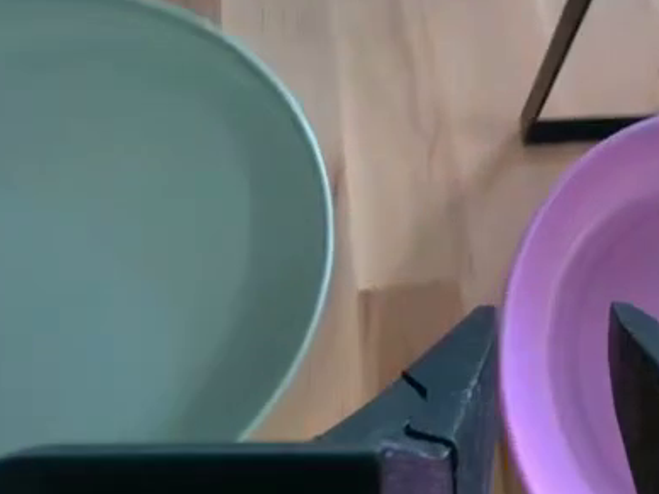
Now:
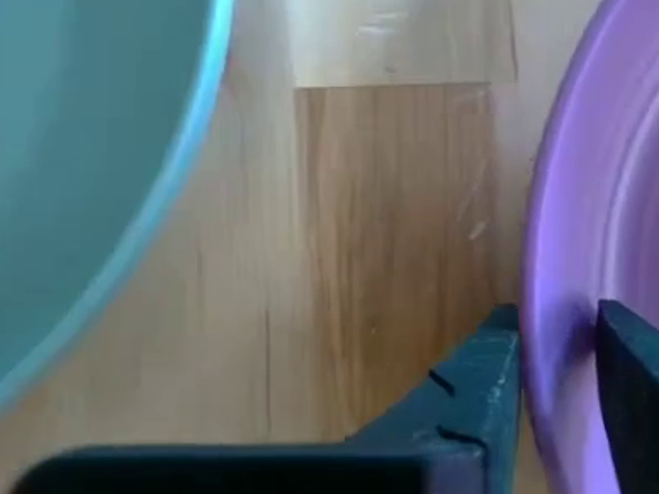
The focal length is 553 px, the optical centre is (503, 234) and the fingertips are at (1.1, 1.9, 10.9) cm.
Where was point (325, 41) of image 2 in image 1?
[372, 265]
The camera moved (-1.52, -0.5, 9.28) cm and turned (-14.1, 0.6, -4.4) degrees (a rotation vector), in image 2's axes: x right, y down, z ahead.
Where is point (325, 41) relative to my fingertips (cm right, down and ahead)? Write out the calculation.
In image 1: (372, 265)
Lens distortion: small
With the camera's turn undone = (372, 265) rotated by (14.1, -0.6, 4.4) degrees = (367, 117)
Parallax in y = 117 - 41 = 76 px
Pixels from centre = 117 - 234 = -117 px
Depth = (focal length × move down - pixels from centre × move ahead) / parallax = (553 × (-0.5) - (-117) × 9.28) / 76 = (-276.5 - (-1085.76)) / 76 = 809.26 / 76 = 10.6 cm
Right of the camera = (x - centre x) × depth / focal length = (325 - 503) × 10.6 / 553 = -3.4 cm
Down from the camera = (y - centre y) × depth / focal length = (41 - 234) × 10.6 / 553 = -3.7 cm
Offset = (right, down, depth) - fingertips = (-3.4, -3.7, 10.6) - (1.1, 1.9, 10.9) = (-4.5, -5.6, -0.3) cm
Between the fingers? no
